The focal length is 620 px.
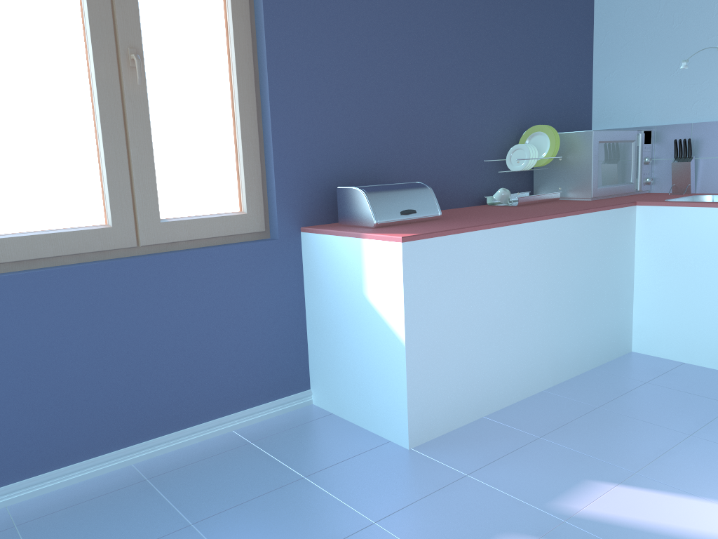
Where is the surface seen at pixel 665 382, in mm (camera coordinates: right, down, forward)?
(1327, 488, 2697)

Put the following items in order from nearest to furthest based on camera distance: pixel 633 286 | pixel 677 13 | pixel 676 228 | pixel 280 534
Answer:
pixel 280 534 < pixel 676 228 < pixel 633 286 < pixel 677 13

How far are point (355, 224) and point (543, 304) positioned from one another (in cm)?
86

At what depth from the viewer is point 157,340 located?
2186 mm

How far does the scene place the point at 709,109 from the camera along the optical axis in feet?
10.6

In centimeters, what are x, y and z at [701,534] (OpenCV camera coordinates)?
(90, 69, 163)

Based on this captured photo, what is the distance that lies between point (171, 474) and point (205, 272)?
70cm

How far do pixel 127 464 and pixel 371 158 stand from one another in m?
1.54

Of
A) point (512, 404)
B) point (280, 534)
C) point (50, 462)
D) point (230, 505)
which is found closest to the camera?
point (280, 534)

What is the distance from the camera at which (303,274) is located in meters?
2.54

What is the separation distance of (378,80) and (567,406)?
1.57 meters

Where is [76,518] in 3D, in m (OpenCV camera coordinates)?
(-0.84, 0.74, 1.84)

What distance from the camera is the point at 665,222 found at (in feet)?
9.52

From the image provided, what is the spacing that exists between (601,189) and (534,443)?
61.9 inches

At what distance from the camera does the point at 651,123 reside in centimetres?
348

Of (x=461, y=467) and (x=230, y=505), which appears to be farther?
(x=461, y=467)

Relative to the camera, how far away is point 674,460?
6.62 feet

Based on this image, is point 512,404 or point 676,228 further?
point 676,228

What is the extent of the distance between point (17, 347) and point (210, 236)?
0.74 metres

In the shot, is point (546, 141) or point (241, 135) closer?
point (241, 135)

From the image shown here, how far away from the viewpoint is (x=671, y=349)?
297 cm

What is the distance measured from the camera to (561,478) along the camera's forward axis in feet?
6.36

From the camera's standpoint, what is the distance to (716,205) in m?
2.72
